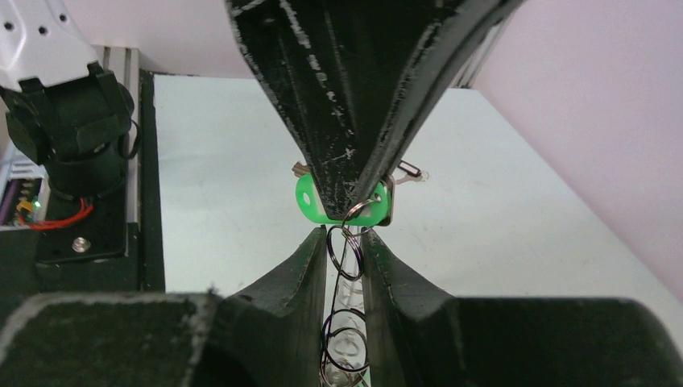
### Is the green tag within a radius of 52 mm around the gripper fingertips? Return a boolean.
true

